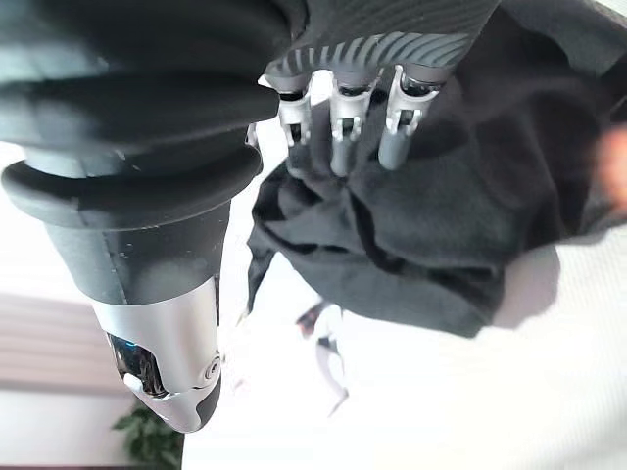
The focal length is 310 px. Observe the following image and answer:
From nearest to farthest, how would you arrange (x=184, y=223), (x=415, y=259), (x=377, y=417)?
(x=184, y=223) → (x=415, y=259) → (x=377, y=417)

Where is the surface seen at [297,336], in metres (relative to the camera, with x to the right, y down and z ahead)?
(-0.002, 0.111, 0.397)

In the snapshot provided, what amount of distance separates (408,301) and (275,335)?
0.225 metres

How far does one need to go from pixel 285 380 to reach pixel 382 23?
1.362 ft

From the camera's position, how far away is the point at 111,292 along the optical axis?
69 millimetres

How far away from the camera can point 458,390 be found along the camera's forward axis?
27.3 cm

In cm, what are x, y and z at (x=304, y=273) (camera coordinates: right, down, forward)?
(0.5, 2.4, 31.7)

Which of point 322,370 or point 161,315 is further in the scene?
point 322,370

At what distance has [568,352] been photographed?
0.234m

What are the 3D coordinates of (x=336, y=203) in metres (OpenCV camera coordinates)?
(0.031, -0.040, 0.260)

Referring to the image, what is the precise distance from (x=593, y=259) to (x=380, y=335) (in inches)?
7.18

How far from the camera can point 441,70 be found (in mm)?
95

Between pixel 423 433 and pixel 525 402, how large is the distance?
3.63 inches

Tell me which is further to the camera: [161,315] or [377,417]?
[377,417]

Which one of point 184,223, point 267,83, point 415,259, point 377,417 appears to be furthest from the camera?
point 377,417

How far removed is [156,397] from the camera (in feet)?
0.304

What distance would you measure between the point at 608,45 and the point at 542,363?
22.9 centimetres

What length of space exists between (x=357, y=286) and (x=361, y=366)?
0.369ft

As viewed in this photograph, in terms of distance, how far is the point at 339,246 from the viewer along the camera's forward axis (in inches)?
10.63

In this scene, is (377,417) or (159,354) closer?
(159,354)

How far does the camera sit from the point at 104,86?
44 millimetres

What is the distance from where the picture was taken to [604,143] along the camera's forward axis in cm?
20.5

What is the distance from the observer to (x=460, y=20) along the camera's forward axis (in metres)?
0.073
